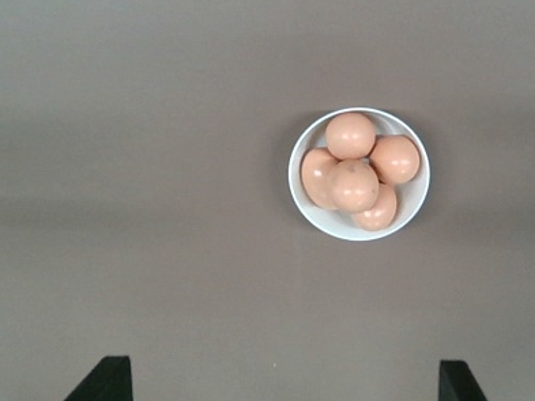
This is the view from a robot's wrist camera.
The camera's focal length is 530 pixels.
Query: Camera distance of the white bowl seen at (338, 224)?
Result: 473 millimetres.
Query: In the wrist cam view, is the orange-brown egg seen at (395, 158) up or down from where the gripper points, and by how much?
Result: Up 46 millimetres.
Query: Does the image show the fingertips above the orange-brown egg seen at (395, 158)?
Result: No.
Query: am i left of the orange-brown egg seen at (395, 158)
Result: Yes.
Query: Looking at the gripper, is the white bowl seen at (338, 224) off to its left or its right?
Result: Right.
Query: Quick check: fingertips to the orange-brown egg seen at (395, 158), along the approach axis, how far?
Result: 279 millimetres.
